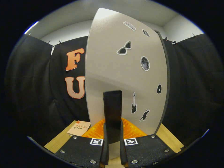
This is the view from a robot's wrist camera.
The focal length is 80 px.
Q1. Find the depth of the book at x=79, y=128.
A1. 51.9 cm

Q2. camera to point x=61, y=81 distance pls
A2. 83.0 cm

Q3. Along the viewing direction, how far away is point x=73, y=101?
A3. 83.6 cm

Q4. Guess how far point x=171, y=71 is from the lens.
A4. 77.6 cm

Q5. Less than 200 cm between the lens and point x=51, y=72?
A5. Yes

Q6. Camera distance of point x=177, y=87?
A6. 76.2 cm

